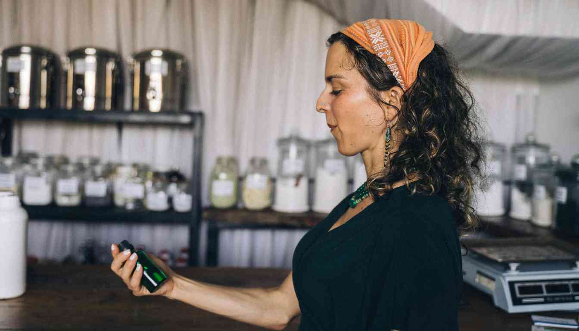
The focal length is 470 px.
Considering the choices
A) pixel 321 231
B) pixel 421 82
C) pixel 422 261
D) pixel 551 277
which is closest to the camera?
pixel 422 261

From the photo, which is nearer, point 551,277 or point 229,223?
point 551,277

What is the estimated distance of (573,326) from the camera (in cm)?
111

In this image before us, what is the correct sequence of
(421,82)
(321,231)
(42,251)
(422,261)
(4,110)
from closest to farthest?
(422,261)
(421,82)
(321,231)
(4,110)
(42,251)

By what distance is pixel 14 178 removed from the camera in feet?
6.93

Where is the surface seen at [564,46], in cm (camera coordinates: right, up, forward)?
(97, 42, 166)

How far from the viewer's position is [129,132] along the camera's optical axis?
2.46m

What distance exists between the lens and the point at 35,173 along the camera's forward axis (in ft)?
6.91

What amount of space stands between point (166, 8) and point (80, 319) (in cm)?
177

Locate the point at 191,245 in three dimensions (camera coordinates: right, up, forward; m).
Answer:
(-0.46, -0.37, 2.18)

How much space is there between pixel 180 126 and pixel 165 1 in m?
0.64

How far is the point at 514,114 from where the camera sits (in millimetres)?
2420

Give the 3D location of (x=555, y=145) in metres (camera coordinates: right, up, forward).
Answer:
(1.24, 0.09, 2.20)

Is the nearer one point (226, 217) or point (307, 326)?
point (307, 326)

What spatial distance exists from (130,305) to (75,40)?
5.56ft

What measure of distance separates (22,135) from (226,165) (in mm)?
1102

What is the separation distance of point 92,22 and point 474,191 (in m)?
2.14

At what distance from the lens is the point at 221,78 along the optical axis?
2451 mm

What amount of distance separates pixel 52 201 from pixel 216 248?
2.57 ft

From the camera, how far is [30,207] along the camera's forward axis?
2.08 m

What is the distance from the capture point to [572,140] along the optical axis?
2.06 m

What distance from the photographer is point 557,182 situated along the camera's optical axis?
172cm

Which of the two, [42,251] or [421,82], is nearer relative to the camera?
[421,82]
